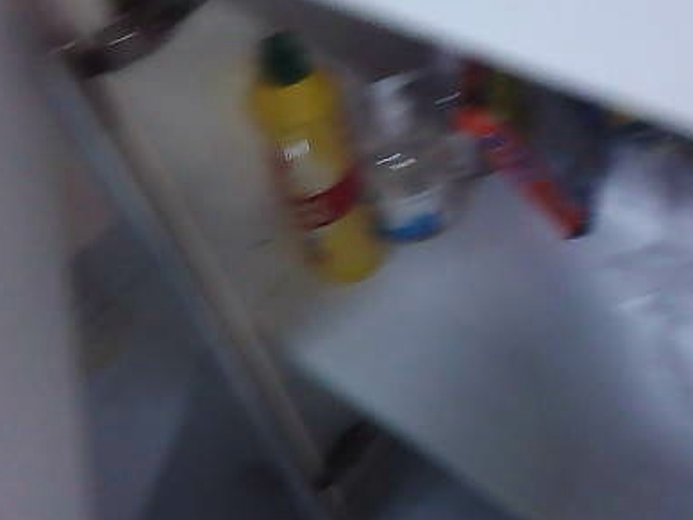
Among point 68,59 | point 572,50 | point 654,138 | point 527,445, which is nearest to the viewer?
point 572,50

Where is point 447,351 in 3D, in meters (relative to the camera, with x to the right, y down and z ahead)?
(0.083, 0.075, 0.663)

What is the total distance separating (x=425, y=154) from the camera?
70.1 cm

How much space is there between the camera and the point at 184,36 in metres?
0.54

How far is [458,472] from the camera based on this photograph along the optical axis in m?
0.60

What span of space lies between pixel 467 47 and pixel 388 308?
49.8 cm

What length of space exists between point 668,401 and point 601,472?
7.9cm

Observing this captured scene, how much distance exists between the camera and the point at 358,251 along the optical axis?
71.3 centimetres

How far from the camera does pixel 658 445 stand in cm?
58.1

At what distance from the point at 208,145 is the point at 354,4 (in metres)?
0.38

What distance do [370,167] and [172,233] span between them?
0.17 m

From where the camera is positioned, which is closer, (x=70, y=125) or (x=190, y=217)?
(x=70, y=125)

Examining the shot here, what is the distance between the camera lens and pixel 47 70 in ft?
1.52

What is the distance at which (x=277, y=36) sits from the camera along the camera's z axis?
1.896ft

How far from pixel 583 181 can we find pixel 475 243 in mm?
116

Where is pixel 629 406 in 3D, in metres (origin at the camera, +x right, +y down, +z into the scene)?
(0.213, 0.110, 0.604)

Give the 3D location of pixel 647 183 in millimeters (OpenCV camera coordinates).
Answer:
(270, -69, 713)

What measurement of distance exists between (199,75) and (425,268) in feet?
0.88

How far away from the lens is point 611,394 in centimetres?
61.3

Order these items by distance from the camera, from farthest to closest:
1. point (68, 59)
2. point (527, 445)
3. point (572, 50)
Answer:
point (527, 445) → point (68, 59) → point (572, 50)

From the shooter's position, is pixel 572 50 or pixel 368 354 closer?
pixel 572 50

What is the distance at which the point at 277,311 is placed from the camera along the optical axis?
2.357ft

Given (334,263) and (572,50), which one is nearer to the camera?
(572,50)
